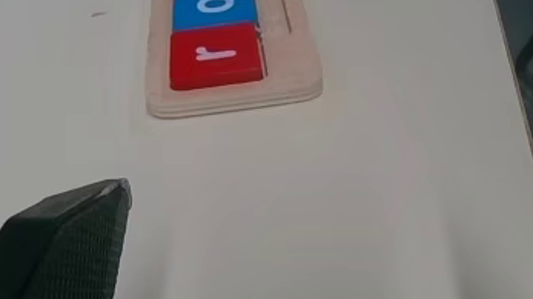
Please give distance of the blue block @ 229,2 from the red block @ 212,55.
3.6cm
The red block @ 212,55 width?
3.3cm
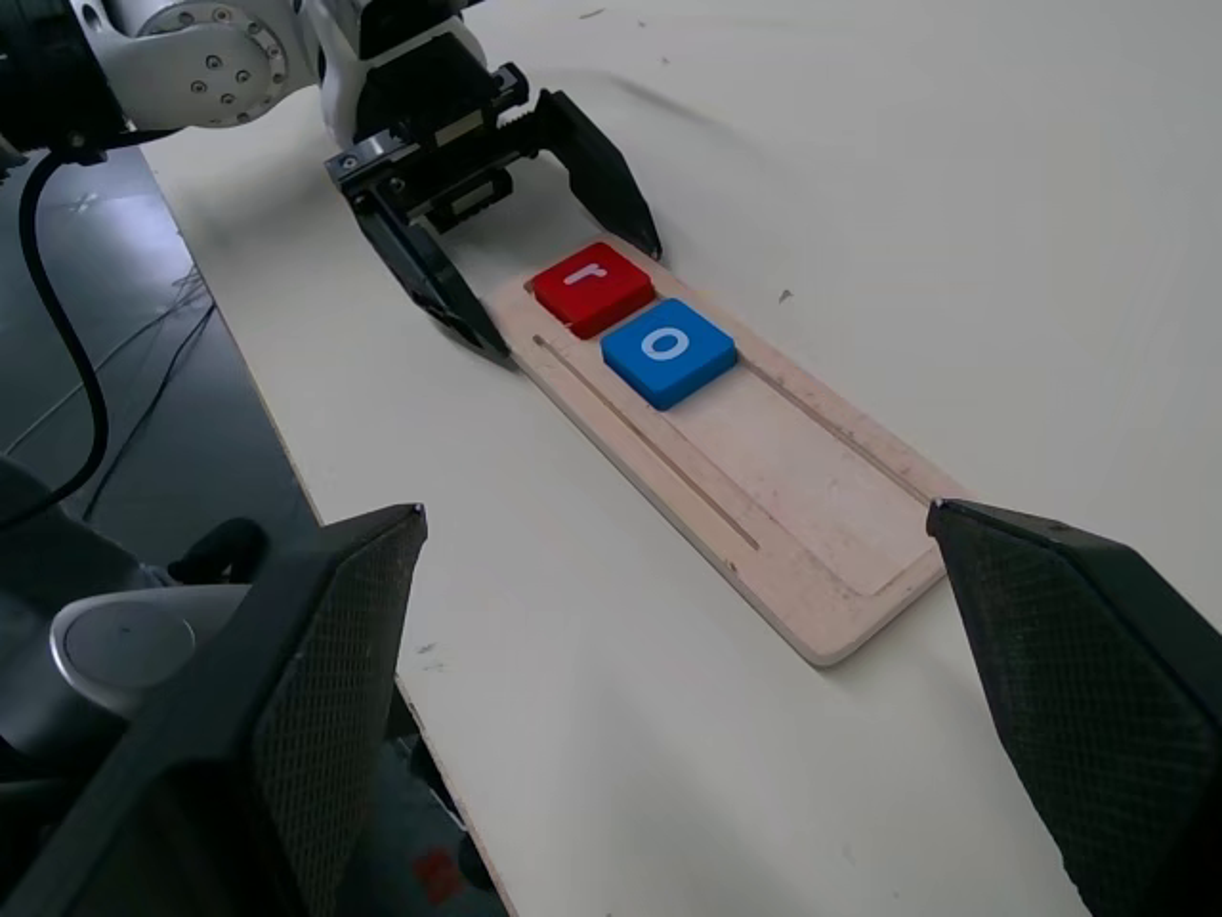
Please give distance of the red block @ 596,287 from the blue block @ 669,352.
4.4cm
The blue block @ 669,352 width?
3.3cm
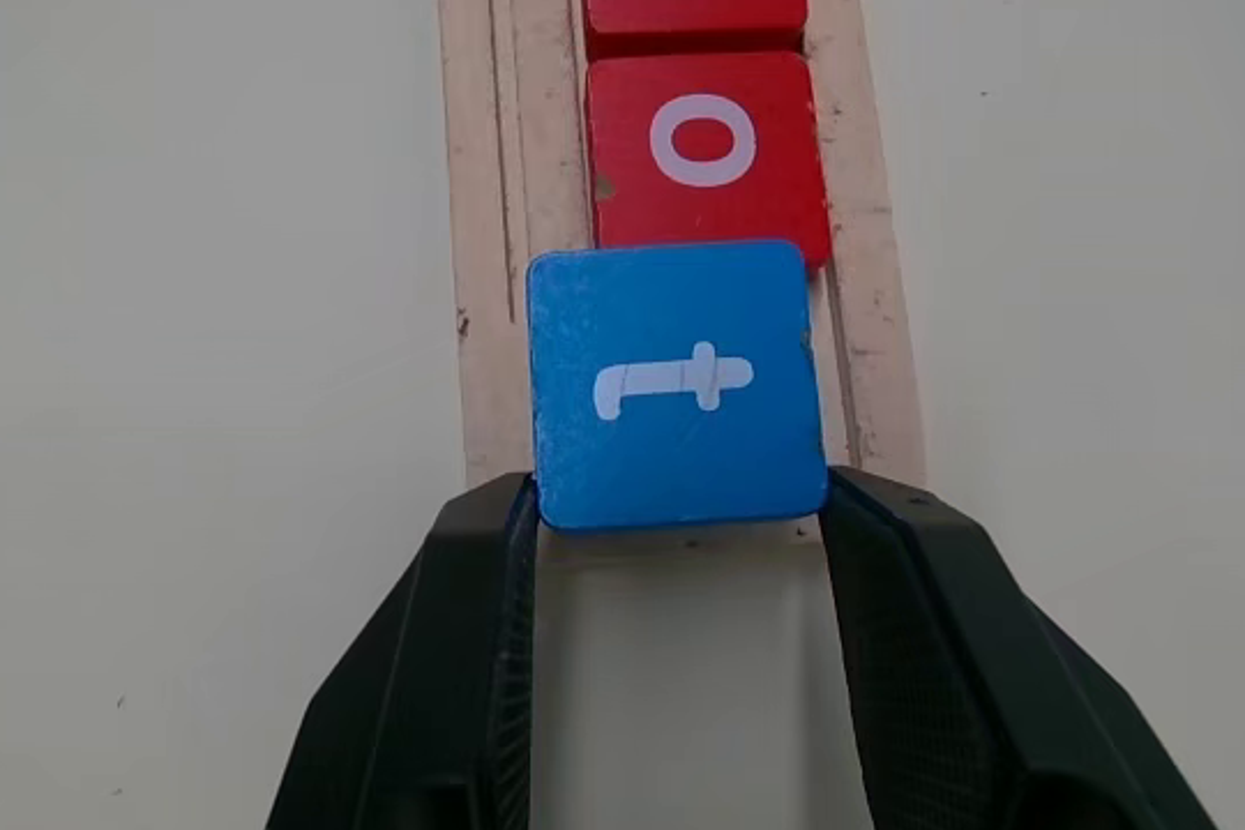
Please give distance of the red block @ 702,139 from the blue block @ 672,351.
3.6cm
